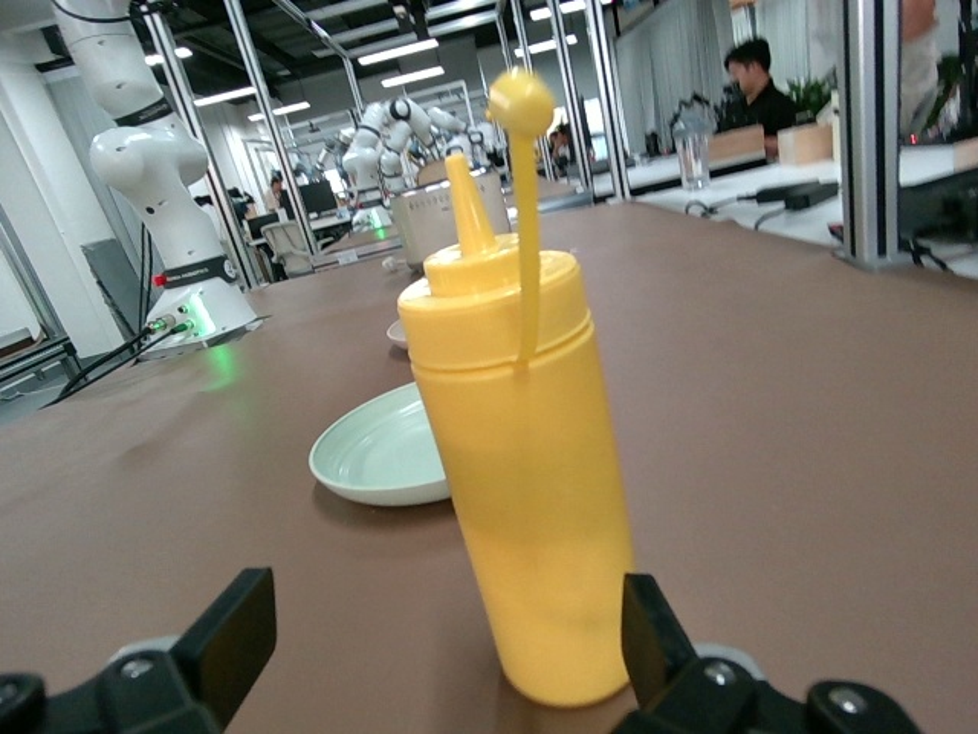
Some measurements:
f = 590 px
Relative to the jaws, the side-to-side position of the mint-green plate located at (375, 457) is 0.078m left.
The approach-axis offset between the TCP and the yellow squeeze bottle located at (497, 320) is 0.014m.
The up/down move of the end effector in its own frame that lines it up with the yellow squeeze bottle is 0.073m up.
